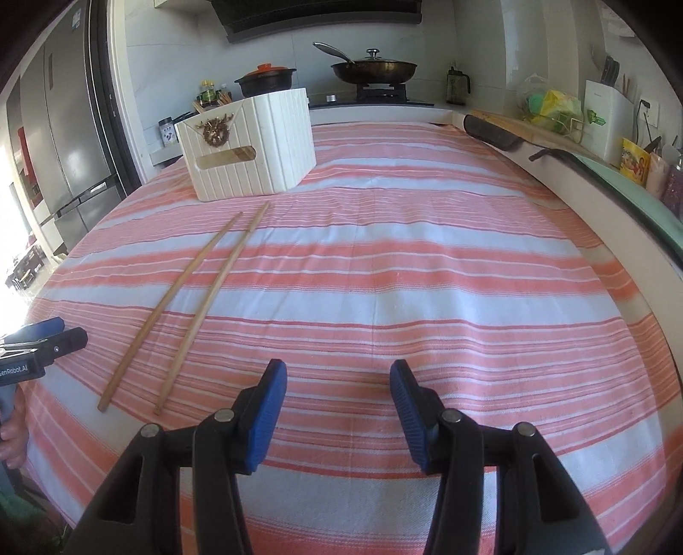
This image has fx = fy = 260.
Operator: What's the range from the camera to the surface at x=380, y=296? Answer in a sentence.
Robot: The camera sees the surface at x=380, y=296 at a depth of 0.161 m.
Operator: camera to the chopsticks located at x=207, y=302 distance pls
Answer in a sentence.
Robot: The estimated depth of the chopsticks located at x=207, y=302 from the camera is 0.168 m.
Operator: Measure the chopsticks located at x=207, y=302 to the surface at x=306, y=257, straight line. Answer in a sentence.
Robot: Taking depth into account, the chopsticks located at x=207, y=302 and the surface at x=306, y=257 are 0.081 m apart.
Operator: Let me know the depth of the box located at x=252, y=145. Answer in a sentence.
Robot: The range from the camera to the box located at x=252, y=145 is 0.250 m.
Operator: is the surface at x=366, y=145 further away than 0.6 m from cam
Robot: No
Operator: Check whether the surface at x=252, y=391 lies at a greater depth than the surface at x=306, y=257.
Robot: No
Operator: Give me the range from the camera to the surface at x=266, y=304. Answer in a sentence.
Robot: The estimated depth of the surface at x=266, y=304 from the camera is 0.166 m.
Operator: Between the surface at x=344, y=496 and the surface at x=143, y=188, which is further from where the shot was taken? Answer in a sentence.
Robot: Depth comparison of the surface at x=143, y=188 and the surface at x=344, y=496: the farther is the surface at x=143, y=188.
